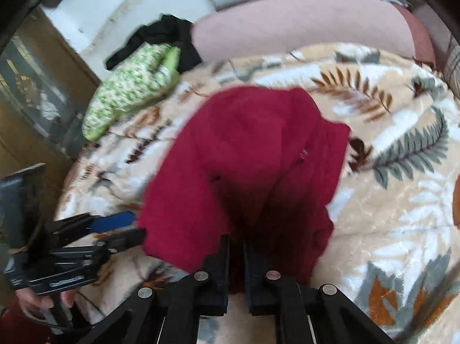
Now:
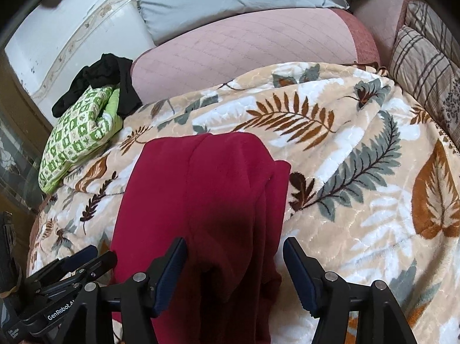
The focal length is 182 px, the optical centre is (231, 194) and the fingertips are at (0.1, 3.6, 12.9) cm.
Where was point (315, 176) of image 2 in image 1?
[373, 144]
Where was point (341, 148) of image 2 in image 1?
[397, 125]
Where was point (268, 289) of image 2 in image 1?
[317, 238]
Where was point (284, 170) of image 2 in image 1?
[343, 133]
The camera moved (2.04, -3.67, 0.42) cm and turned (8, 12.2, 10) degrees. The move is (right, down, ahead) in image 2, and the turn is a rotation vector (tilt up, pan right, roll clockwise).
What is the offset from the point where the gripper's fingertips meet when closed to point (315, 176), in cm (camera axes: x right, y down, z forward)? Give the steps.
Same point in image 1: (373, 144)
Lens distortion: too large to triangulate
Estimated depth: about 18.7 cm
Right of the camera: about 9.3 cm
Down from the camera: about -2.0 cm
Offset = (right, down, depth) - fingertips = (9.3, -2.0, 18.7) - (0.1, 3.6, 12.9) = (9.2, -5.6, 5.8) cm
Between the fingers? no
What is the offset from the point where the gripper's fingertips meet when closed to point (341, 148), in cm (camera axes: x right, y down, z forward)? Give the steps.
Same point in image 1: (397, 125)
Lens distortion: too large to triangulate
Estimated depth: about 18.9 cm
Right of the camera: about 13.4 cm
Down from the camera: about -5.7 cm
Offset = (right, down, depth) - fingertips = (13.4, -5.7, 18.9) - (0.1, 3.6, 12.9) = (13.3, -9.3, 6.0) cm
Between the fingers? no
